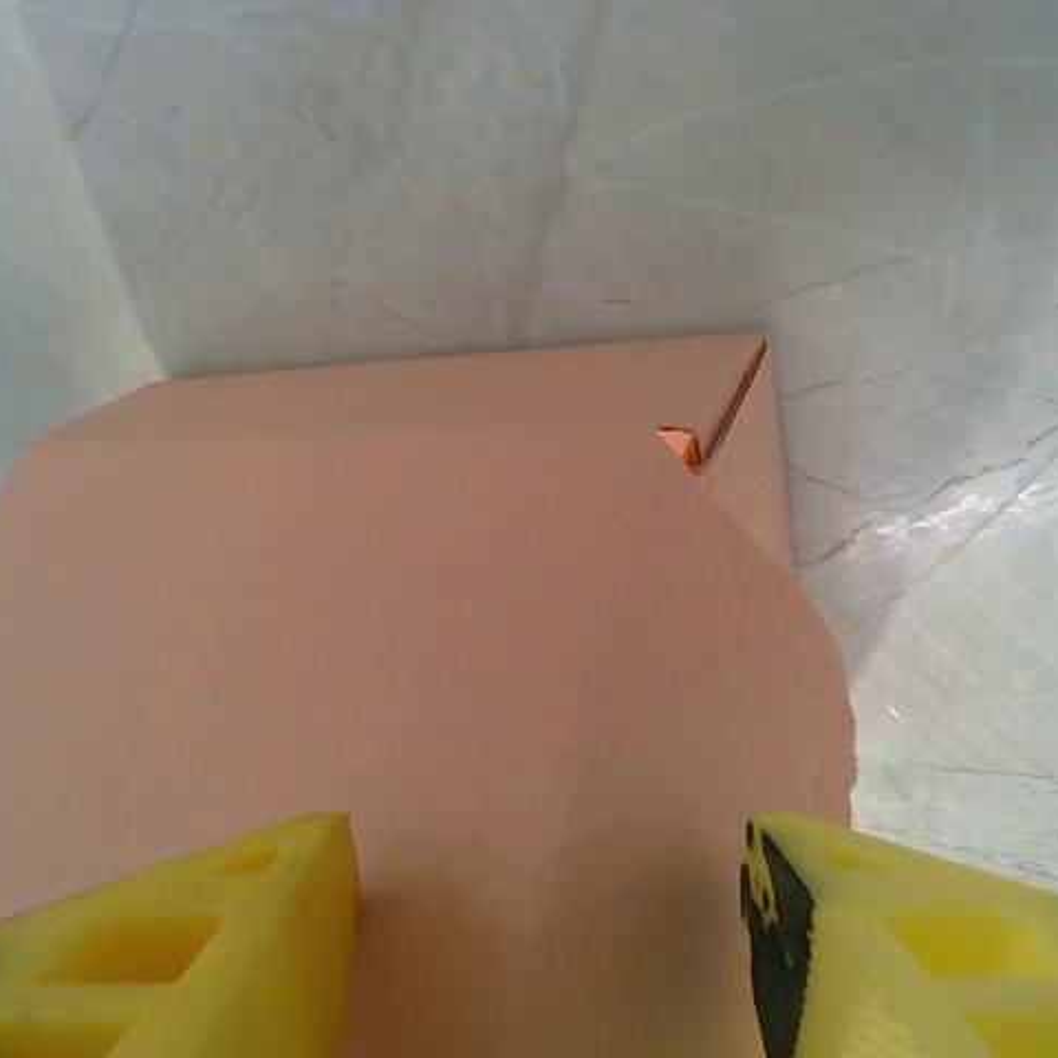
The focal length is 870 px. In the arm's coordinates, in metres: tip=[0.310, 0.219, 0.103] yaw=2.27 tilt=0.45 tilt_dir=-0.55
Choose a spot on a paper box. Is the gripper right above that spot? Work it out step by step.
Paper box: pixel (433, 600)
Spot straight below the gripper: (545, 858)
Offset right in the picture ~ -0.028 m
Offset up in the picture ~ 0.008 m
Picture right, in the arm's axes = (cos(yaw), sin(yaw)) = (cos(2.27), sin(2.27)) = (-0.644, 0.765)
Picture up, in the arm's axes = (-sin(yaw), cos(yaw)) = (-0.765, -0.644)
Move = offset right * picture right + offset up * picture up = -0.028 * (-0.644, 0.765) + 0.008 * (-0.765, -0.644) = (0.012, -0.027) m
Goal = tip + move = (0.310, 0.219) + (0.012, -0.027) = (0.322, 0.192) m
Distance to move = sqrt(0.012**2 + (-0.027)**2) = 0.030 m
Lined up (within 0.02 m)? 0.030 >= 0.02, so no
